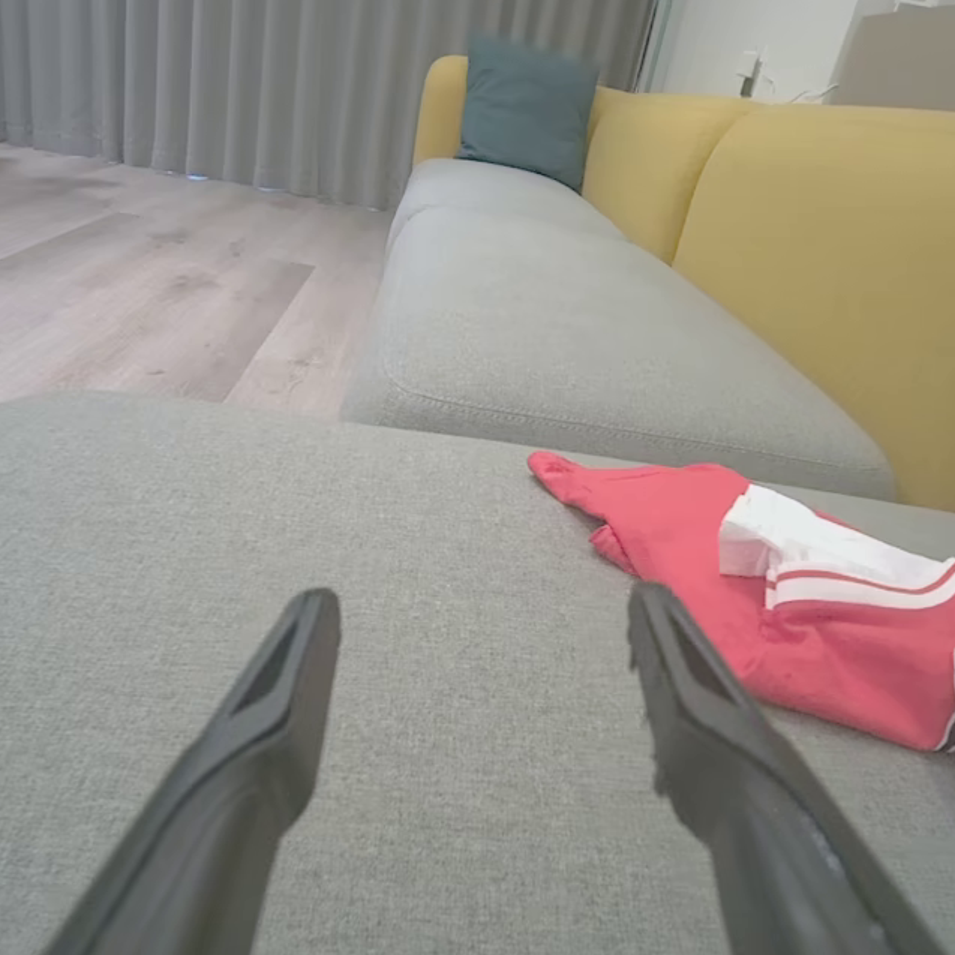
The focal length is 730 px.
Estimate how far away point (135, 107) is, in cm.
323.7
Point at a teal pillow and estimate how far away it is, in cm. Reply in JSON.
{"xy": [529, 87], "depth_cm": 248.4}
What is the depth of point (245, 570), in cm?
31.8
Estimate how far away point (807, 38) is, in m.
1.796
